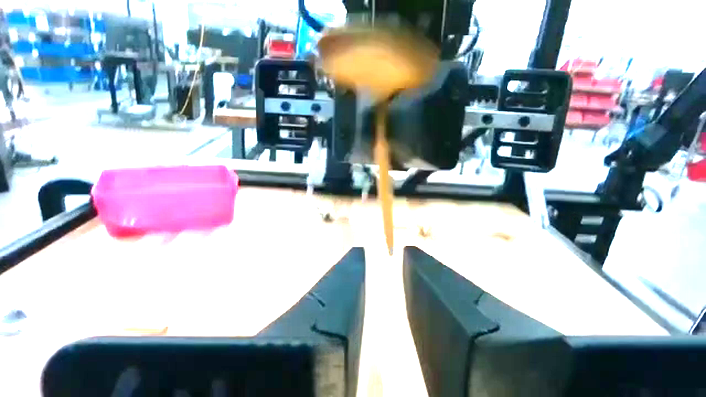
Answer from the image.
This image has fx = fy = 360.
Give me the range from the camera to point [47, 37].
about 4.90 metres

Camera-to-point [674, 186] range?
about 3.72 metres

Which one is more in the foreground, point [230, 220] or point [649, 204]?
point [230, 220]

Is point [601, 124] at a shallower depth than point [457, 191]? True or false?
false

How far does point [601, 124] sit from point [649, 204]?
about 5.06 metres

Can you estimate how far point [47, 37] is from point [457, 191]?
about 6.50 metres

